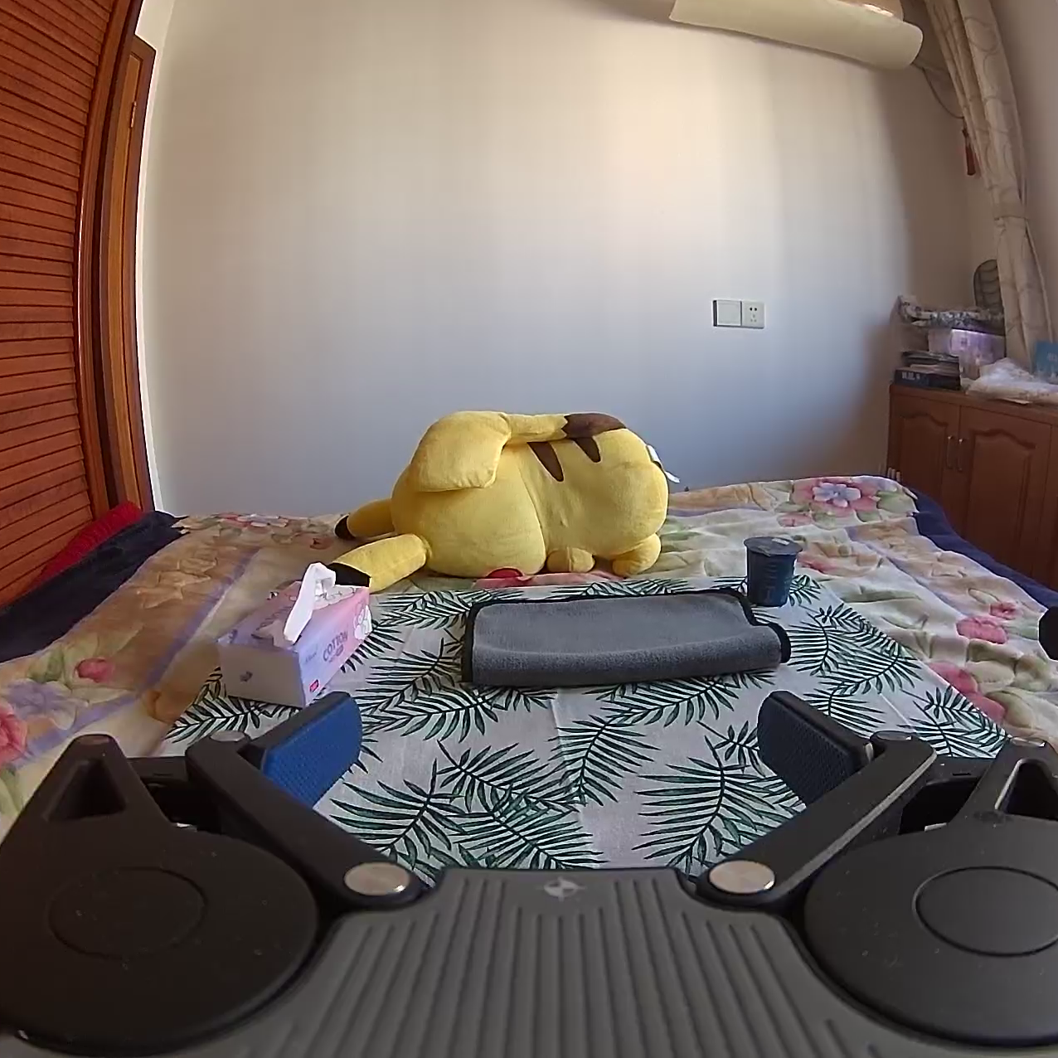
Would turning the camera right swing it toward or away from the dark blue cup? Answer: toward
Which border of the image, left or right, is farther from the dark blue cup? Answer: left
